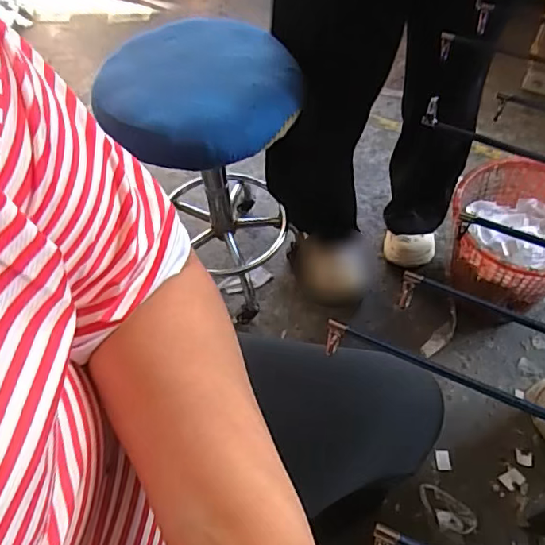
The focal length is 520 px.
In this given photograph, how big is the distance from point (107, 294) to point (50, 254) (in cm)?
6.9

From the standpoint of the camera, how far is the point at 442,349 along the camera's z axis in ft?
3.53

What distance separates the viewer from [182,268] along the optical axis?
32.0 centimetres

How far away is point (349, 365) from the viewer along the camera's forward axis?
0.53 meters

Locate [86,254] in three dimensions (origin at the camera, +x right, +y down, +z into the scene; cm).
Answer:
(-8.7, -0.8, 24.9)

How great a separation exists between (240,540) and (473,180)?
95.6 cm

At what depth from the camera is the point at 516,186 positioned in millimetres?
1076

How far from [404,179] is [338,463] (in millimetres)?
747

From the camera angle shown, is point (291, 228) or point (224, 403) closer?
point (224, 403)

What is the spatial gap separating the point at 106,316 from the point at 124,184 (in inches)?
2.72

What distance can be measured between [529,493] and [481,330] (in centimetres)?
33.8

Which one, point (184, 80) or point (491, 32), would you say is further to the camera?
point (491, 32)

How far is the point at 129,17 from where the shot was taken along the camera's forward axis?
182.8 centimetres

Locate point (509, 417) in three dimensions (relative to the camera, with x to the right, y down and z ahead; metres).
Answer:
(0.466, 0.285, 0.979)

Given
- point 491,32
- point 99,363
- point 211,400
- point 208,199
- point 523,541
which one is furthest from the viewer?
point 208,199

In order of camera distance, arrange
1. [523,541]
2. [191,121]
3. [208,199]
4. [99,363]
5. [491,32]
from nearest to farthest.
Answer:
[99,363]
[191,121]
[523,541]
[491,32]
[208,199]

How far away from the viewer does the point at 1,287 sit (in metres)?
0.19

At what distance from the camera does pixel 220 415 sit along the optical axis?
0.26 metres

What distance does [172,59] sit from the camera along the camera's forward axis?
0.84 metres

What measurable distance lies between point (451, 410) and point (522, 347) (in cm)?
21.3

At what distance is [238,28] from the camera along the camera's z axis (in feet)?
2.83

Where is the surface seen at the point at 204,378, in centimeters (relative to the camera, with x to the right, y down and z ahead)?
(-3.6, 5.7, 27.4)

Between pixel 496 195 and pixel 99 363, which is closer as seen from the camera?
pixel 99 363
